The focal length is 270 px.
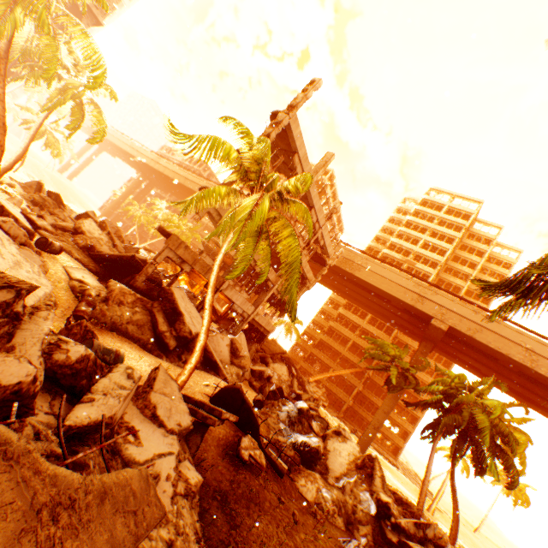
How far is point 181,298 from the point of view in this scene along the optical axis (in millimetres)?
13148

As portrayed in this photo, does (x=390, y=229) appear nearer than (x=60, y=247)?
No

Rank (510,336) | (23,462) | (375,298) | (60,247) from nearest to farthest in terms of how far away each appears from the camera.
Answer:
(23,462), (60,247), (510,336), (375,298)

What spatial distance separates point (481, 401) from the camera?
67.7 feet

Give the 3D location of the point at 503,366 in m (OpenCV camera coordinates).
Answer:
(24.18, 9.77, 28.81)

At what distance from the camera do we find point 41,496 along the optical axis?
7.35 ft

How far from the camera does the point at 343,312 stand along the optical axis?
50.9m

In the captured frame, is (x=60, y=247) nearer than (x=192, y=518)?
No

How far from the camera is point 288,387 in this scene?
1992 centimetres

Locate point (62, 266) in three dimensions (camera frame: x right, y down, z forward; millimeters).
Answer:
(-8467, -292, 10992)

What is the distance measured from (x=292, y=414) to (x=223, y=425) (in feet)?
18.4

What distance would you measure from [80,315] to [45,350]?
600 centimetres

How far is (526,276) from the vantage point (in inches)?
274

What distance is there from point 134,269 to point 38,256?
5471 millimetres

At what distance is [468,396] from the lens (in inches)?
801

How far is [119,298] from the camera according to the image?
11.0 m

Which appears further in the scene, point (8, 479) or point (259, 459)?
point (259, 459)

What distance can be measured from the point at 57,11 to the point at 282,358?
29174mm

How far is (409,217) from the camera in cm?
5544

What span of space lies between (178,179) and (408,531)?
6090 centimetres

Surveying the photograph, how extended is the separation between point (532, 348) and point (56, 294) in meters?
36.1

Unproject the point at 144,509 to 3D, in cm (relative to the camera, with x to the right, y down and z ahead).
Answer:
(-152, 275, 320)

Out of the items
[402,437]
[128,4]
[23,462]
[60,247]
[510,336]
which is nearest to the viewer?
[23,462]
